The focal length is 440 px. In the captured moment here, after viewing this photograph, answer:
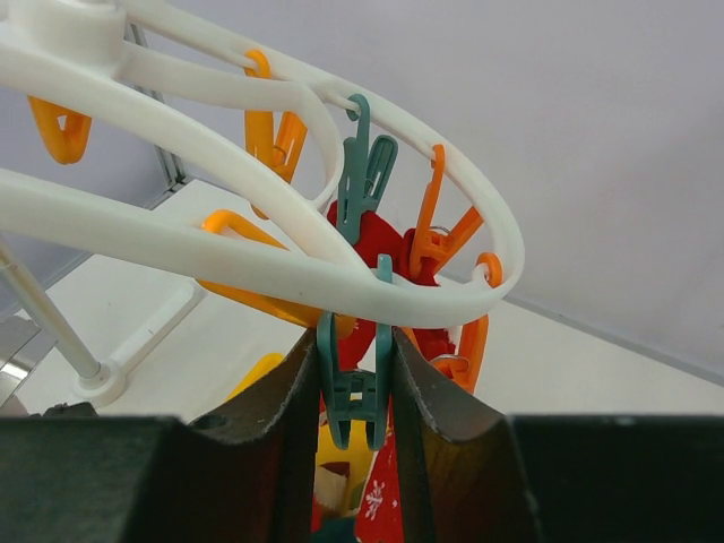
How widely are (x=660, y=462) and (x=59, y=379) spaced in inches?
27.62

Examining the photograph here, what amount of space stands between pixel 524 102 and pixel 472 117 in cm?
6.7

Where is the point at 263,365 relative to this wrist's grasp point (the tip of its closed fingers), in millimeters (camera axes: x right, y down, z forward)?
(-117, 94, 395)

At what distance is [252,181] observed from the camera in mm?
107

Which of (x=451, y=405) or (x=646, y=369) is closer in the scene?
(x=451, y=405)

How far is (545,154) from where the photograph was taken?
0.556 meters

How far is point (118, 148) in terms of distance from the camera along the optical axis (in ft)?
2.605

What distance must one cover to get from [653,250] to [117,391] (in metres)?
0.719

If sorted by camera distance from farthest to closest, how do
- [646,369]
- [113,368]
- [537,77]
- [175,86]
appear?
1. [646,369]
2. [113,368]
3. [537,77]
4. [175,86]

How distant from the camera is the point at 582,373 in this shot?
63.0cm

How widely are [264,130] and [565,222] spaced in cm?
53.8

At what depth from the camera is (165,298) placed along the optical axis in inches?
26.81

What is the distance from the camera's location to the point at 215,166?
10.6cm

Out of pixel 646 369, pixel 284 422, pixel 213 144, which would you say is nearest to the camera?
pixel 284 422

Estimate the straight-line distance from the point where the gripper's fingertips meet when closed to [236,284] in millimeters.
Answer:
64

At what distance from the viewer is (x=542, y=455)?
0.033 metres

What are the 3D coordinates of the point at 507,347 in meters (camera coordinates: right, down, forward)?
(0.218, 0.112, 0.653)

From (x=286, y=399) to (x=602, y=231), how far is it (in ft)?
2.001

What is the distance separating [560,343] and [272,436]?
2.244ft

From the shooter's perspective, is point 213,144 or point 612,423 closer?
point 612,423

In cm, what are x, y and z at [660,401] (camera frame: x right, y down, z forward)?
(41.7, 17.8, 60.7)

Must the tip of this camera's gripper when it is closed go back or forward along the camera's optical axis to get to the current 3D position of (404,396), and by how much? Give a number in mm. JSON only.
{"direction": "back", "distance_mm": 51}

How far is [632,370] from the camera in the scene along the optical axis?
2.094 feet

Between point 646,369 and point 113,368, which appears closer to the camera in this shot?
point 113,368

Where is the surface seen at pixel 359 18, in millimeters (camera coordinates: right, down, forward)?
(-1, -321, 554)

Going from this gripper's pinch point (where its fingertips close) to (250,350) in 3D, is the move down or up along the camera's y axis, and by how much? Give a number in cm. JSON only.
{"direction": "down", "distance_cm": 8.9}

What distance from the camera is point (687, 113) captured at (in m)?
0.463
